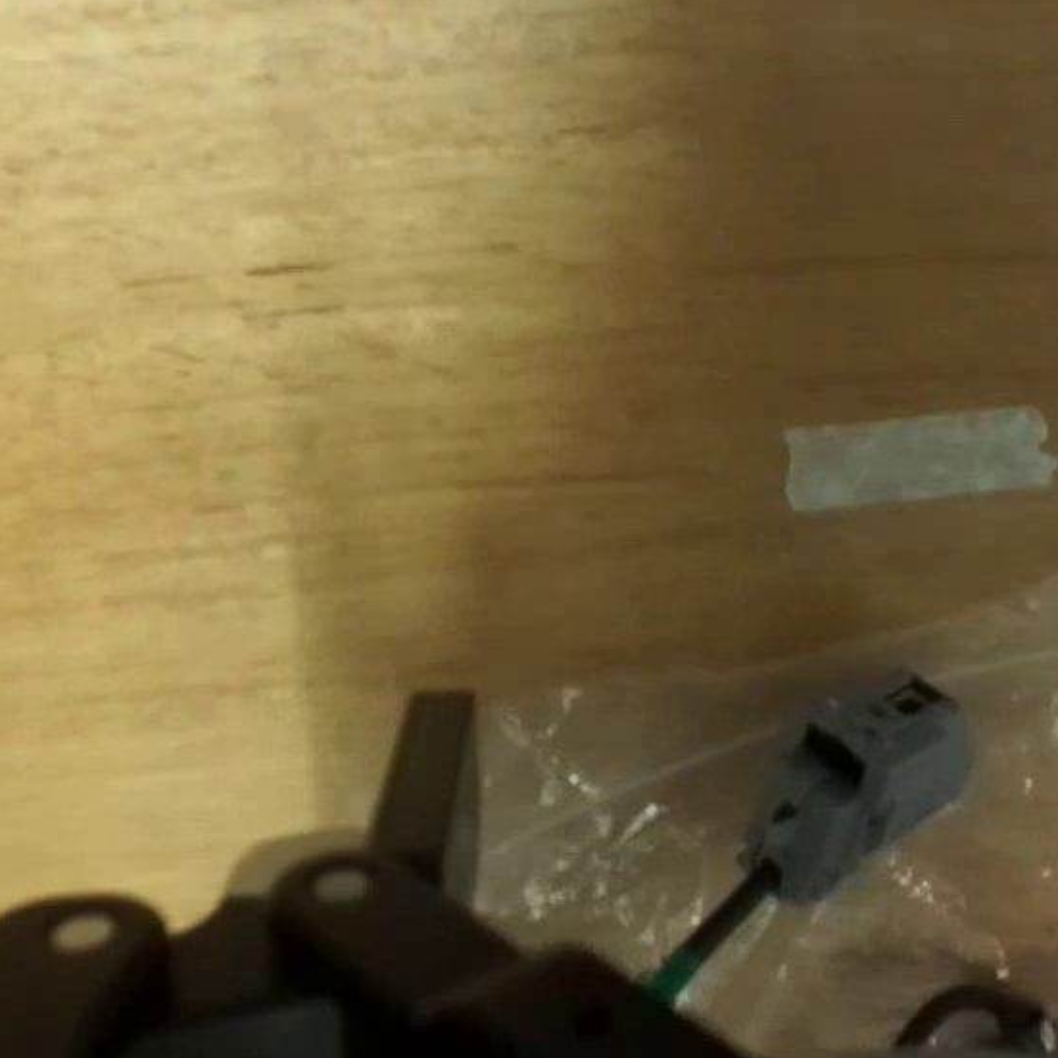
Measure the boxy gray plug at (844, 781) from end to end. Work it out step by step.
Real span: about 4.1 cm
Opposite edges: (741, 857), (954, 702)
Apparent span = sqrt((954 - 741)^2 + (857 - 702)^2) = 263 px
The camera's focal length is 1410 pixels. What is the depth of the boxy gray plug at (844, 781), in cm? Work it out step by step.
Distance = focal length * real span / apparent span = 1410 * 4.1 / 263 = 22.0 cm
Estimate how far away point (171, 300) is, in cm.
20.8
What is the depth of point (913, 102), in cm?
20.4
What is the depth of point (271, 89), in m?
0.201
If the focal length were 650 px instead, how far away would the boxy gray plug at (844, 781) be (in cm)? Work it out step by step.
Distance = focal length * real span / apparent span = 650 * 4.1 / 263 = 10.1 cm
